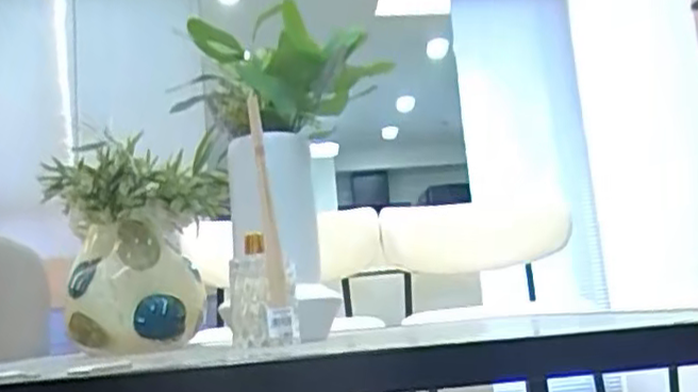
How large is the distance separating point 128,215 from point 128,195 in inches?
1.62

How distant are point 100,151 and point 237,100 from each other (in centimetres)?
19.1

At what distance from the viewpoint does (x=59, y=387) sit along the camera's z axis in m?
0.41

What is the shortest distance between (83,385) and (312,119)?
44.7 cm

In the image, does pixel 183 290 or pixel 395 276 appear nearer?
pixel 183 290

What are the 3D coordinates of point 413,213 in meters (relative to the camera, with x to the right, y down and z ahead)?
(0.193, 0.053, 2.215)

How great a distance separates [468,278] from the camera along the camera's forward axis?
7.336ft

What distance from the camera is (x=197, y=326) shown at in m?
1.02

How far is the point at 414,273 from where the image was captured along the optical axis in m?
2.27

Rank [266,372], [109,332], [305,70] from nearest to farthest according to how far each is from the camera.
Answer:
1. [266,372]
2. [305,70]
3. [109,332]

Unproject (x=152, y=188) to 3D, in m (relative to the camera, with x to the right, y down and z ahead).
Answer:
(-0.239, -0.010, 0.900)

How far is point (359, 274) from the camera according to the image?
2.31 m

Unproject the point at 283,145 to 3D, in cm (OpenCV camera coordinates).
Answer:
(-6.9, -5.4, 78.6)

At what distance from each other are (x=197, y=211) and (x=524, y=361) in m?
0.57

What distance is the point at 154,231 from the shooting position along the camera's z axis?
0.91 m

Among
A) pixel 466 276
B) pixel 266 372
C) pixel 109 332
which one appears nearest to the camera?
pixel 266 372

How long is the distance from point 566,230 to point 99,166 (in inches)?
65.15

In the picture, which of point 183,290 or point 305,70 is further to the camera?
point 183,290

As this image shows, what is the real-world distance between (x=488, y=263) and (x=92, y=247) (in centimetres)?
150.4

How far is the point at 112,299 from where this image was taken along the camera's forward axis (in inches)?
35.11

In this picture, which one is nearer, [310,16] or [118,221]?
[310,16]

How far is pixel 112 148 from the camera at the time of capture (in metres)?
0.85

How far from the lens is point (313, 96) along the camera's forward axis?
829mm
